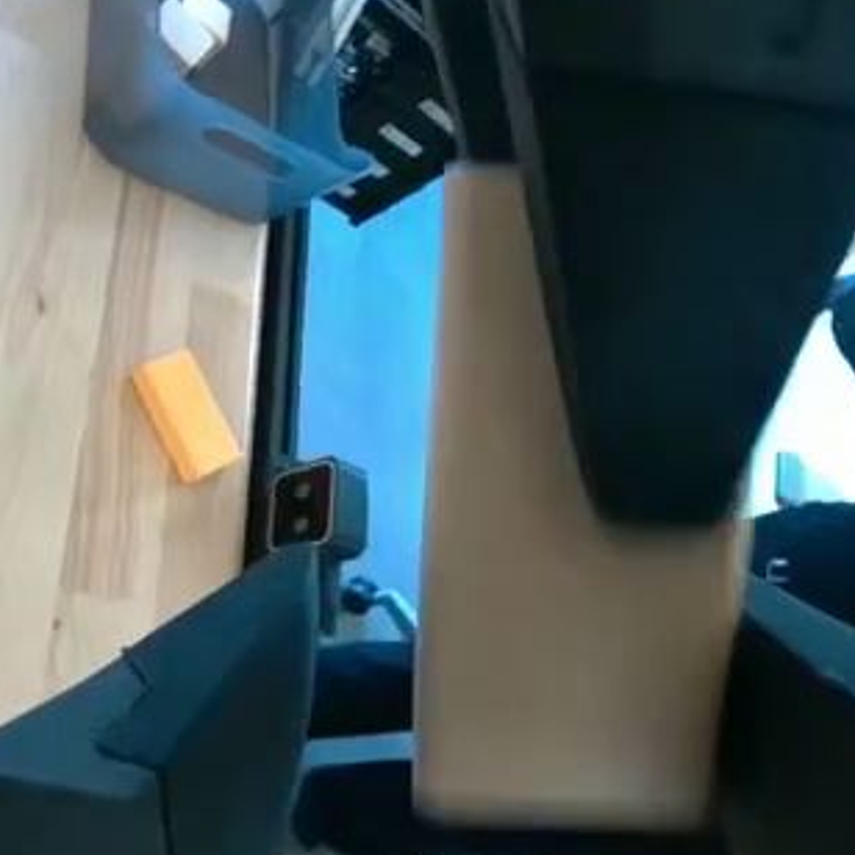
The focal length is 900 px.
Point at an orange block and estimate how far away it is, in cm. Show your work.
Pixel: (167, 378)
Opposite edges: (156, 358), (212, 469)
Apparent size = √((212 − 156)² + (469 − 358)²) = 124 px
Actual size ≈ 6.2 cm
Depth = focal length × actual size / apparent size = 900 × 6.2 / 124 = 45.0 cm
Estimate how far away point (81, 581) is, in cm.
39.8
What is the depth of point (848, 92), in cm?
6.5
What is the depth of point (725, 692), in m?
0.085
